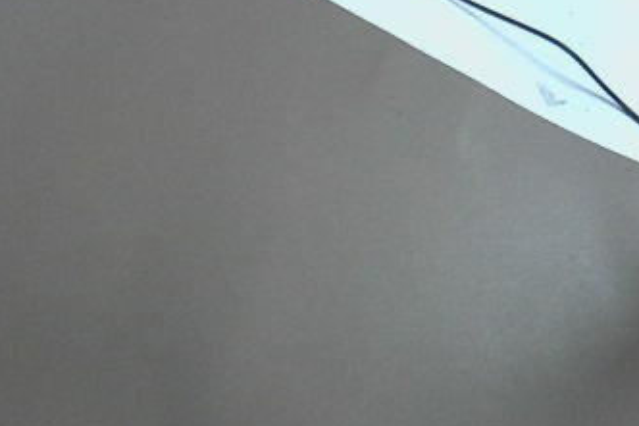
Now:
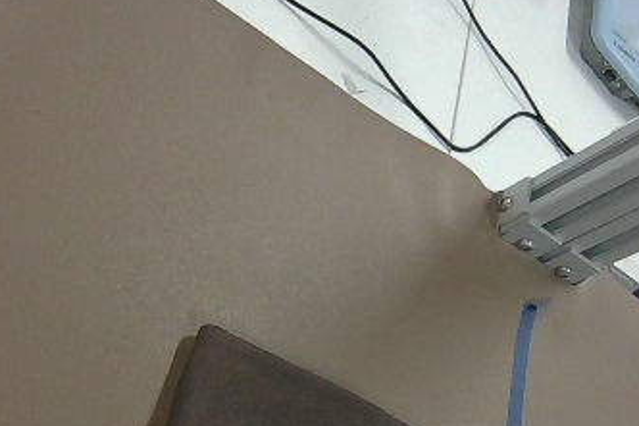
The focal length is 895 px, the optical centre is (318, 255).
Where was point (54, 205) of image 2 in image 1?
[95, 277]
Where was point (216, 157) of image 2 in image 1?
[321, 201]
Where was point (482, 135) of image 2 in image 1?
out of view
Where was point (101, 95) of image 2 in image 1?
[168, 134]
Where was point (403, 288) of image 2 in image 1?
[592, 363]
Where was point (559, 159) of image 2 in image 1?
out of view
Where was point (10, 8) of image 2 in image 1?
[58, 39]
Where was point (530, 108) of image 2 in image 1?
out of view
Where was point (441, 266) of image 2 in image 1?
out of view
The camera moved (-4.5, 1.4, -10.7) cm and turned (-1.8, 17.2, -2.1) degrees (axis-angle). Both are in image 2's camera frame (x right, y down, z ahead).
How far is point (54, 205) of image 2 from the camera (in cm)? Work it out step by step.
Same point in image 1: (95, 277)
Lens distortion: small
Without the rotation = (95, 277) rotated by (1.8, -17.2, 2.1) degrees = (-224, 235)
Parallax in x = -224 - 54 = -278 px
Pixels from centre = -224 - 318 = -542 px
Depth = (focal length · move right - pixels from centre · move ahead) / parallax = (895 · (-4.5) - (-542) · (-10.7)) / (-278) = (-4027.5 - 5799.4) / (-278) = -9826.9 / (-278) = 35.3 cm
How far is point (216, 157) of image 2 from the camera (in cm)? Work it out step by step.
Same point in image 1: (321, 201)
Lens distortion: small
Without the rotation = (321, 201) rotated by (1.8, -17.2, 2.1) degrees = (47, 164)
Parallax in x = 47 - 216 = -169 px
Pixels from centre = 47 - 318 = -271 px
Depth = (focal length · move right - pixels from centre · move ahead) / parallax = (895 · (-4.5) - (-271) · (-10.7)) / (-169) = (-4027.5 - 2899.7) / (-169) = -6927.2 / (-169) = 41.0 cm
